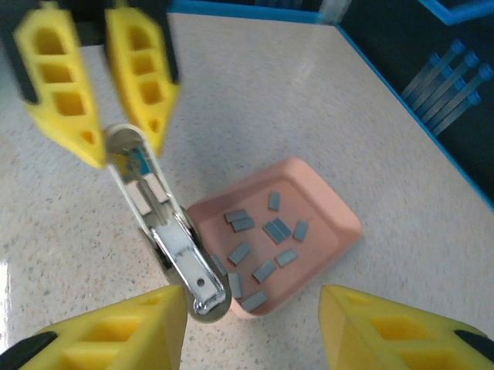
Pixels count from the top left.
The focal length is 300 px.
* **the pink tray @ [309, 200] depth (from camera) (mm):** 401
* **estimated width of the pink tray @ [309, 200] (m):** 0.16
